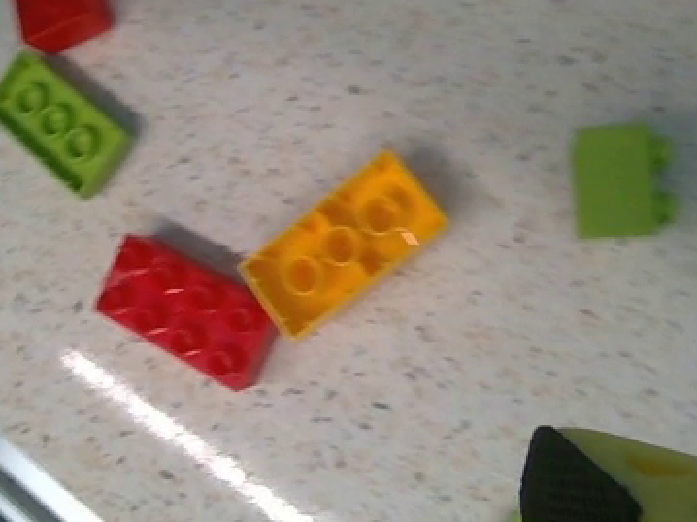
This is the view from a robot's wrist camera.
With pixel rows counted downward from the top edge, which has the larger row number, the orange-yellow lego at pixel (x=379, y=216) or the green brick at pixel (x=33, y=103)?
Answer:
the orange-yellow lego
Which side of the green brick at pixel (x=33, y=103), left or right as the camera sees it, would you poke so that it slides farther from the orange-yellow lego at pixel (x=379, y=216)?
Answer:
right
